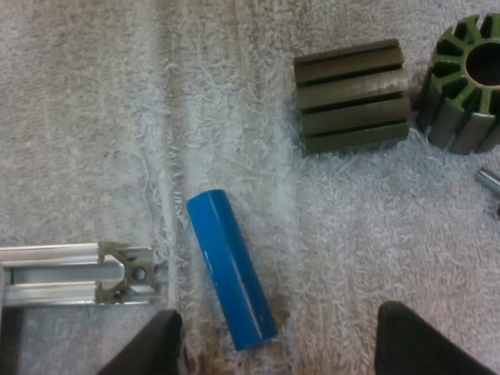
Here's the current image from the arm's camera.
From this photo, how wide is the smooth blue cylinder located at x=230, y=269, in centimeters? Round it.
2
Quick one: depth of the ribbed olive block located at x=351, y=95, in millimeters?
176
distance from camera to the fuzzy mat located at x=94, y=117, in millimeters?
233
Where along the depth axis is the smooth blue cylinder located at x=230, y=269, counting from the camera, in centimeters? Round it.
19
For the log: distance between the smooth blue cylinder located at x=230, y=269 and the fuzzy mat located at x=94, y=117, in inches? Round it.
4
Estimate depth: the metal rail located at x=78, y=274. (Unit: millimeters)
192
